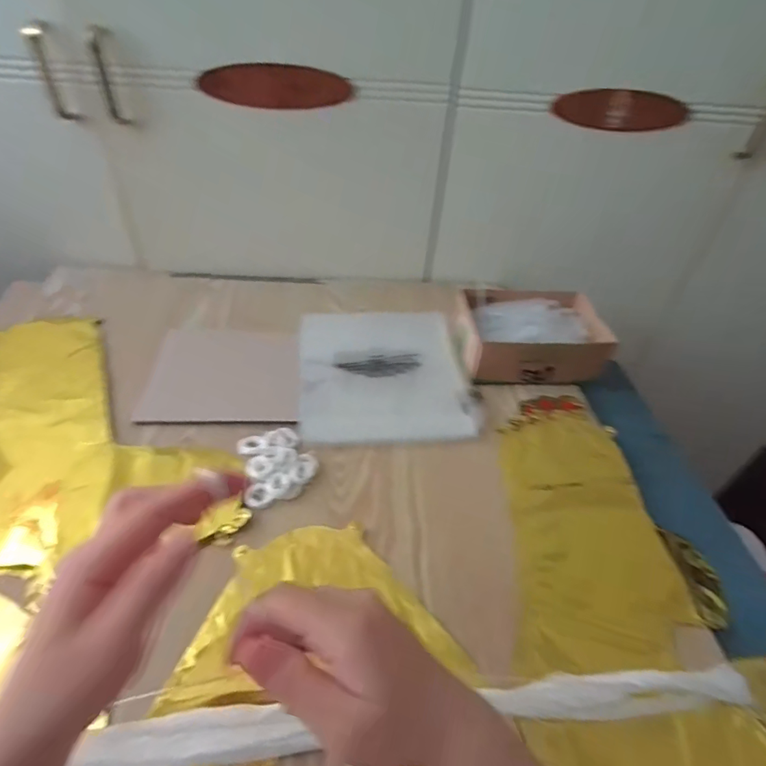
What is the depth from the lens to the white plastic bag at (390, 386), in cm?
61.0
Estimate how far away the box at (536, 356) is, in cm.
64.7
